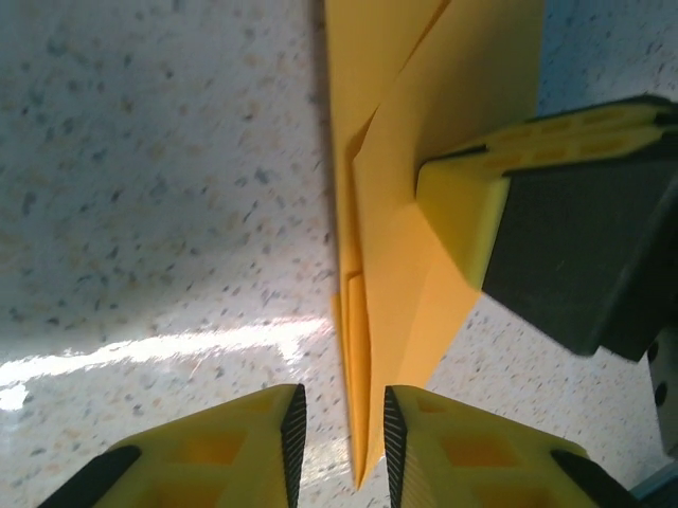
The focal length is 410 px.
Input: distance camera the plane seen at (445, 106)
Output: ~138 millimeters
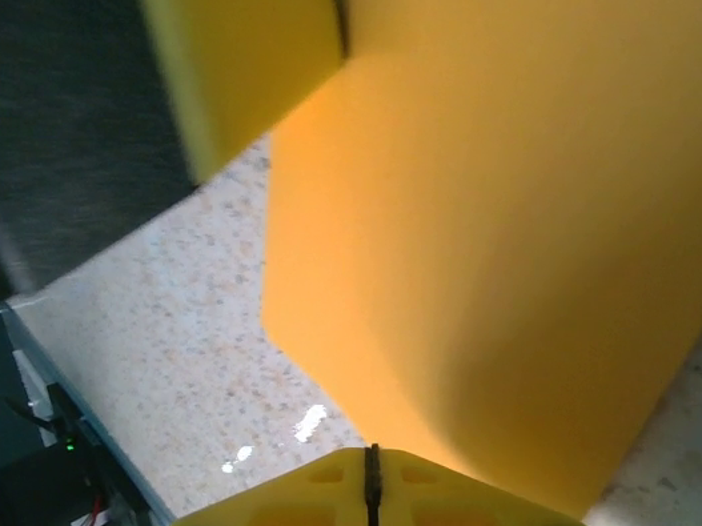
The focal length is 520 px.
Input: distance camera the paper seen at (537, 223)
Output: ~81 millimeters
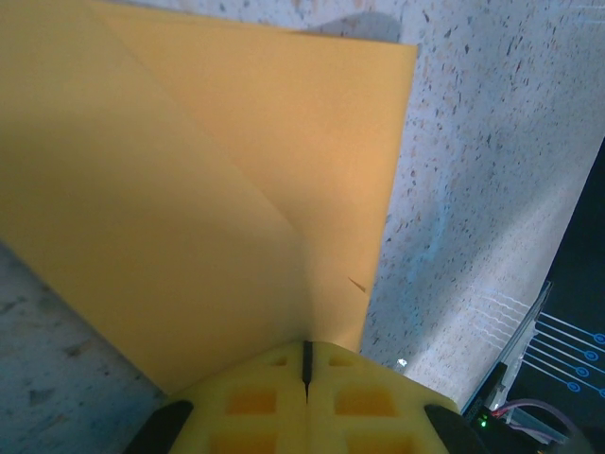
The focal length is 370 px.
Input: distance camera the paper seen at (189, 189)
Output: ~54 millimeters
